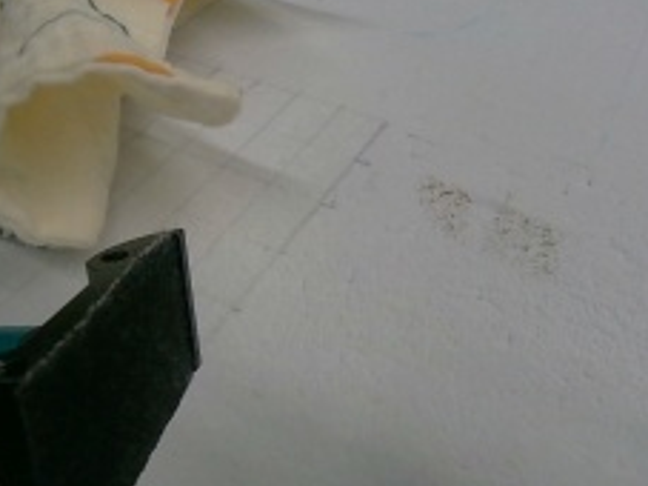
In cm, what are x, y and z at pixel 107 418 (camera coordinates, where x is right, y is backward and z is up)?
(-2.5, -7.5, -2.0)

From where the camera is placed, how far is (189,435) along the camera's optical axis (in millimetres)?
155

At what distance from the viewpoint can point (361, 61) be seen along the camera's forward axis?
10.23 inches

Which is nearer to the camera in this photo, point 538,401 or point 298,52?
point 538,401

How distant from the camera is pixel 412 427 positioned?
151mm

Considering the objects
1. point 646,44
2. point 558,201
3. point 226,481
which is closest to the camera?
point 226,481

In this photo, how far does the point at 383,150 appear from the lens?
0.221m

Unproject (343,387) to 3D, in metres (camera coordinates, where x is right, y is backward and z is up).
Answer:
(0.006, -0.160, -0.037)

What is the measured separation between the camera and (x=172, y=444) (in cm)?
15.4

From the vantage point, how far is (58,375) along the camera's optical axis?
2.64 inches

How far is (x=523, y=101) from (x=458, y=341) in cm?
11.5

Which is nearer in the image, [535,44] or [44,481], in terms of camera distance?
[44,481]

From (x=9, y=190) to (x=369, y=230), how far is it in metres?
0.105

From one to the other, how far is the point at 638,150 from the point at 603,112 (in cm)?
2.3

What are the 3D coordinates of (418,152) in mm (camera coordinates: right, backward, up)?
(34, -218, 32)

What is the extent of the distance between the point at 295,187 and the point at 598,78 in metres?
0.135

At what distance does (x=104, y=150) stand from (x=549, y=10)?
208mm

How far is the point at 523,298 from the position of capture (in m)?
0.174

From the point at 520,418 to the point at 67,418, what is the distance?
114mm

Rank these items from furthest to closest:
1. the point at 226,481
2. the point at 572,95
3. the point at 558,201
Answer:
the point at 572,95, the point at 558,201, the point at 226,481

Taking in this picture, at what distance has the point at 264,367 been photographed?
16.6cm

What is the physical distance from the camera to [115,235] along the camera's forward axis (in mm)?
201
